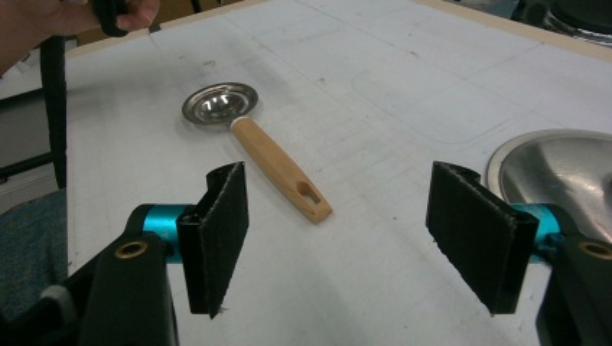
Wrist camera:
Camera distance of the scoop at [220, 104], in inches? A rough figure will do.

13 in.

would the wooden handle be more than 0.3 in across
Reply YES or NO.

YES.

